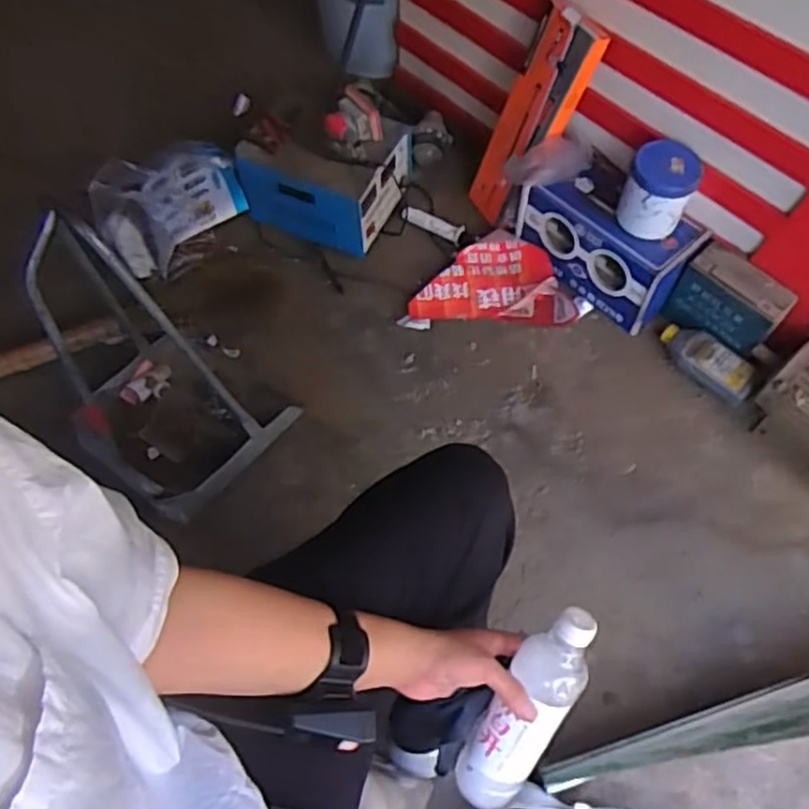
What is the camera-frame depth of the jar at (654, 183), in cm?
131.2
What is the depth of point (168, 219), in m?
1.41
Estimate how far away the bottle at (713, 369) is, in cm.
137.9
